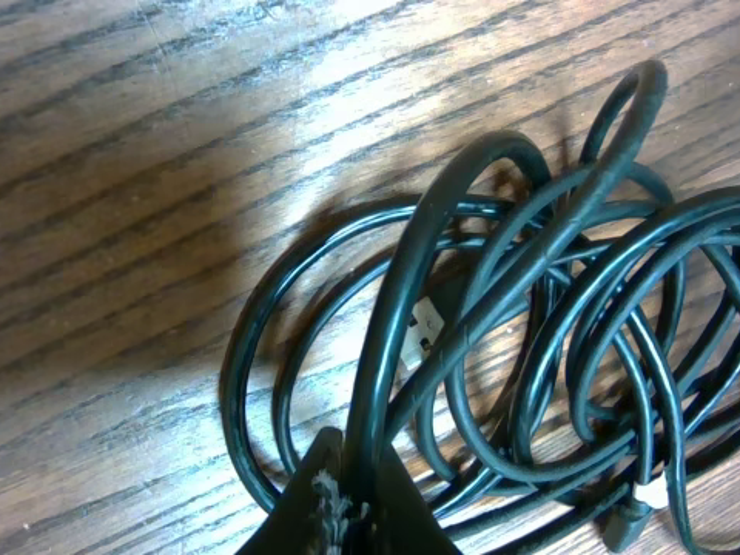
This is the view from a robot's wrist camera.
the spot at <100, 42> z-depth (inches):
3
the spot at <697, 417> / the spot at <683, 130> distance (inches):
3
the spot at <400, 173> or the spot at <683, 130> nearer camera:
spot at <400, 173>
distance the spot at <551, 57> to the spot at <100, 42> (inches):
4
